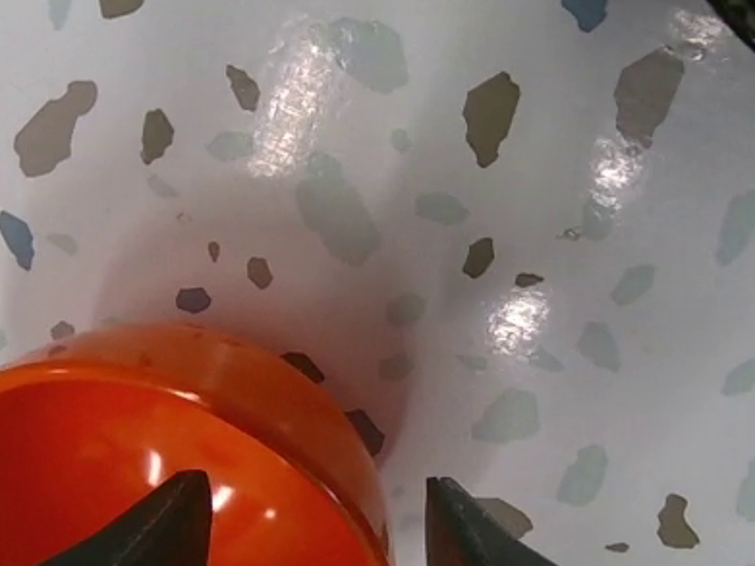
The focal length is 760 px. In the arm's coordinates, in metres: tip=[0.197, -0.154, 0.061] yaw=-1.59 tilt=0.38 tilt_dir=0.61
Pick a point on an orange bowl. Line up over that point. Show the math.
Orange bowl: at (51, 443)
Spot straight below the gripper: (336, 439)
Error right in the picture ≈ -0.081 m
Error up in the picture ≈ -0.024 m
Picture right, in the arm's axes = (cos(yaw), sin(yaw)) = (cos(-1.59), sin(-1.59)) = (-0.019, -1.000)
Picture up, in the arm's axes = (-sin(yaw), cos(yaw)) = (1.000, -0.019)
Move = error right · picture right + error up · picture up = -0.081 · (-0.019, -1.000) + (-0.024) · (1.000, -0.019) = (-0.022, 0.081) m
Target = tip + move = (0.197, -0.154) + (-0.022, 0.081) = (0.175, -0.073) m
Distance to move = √((-0.022)² + 0.081²) = 0.084 m
Lined up before the move (within 0.02 m)? 0.084 ≥ 0.02, so no
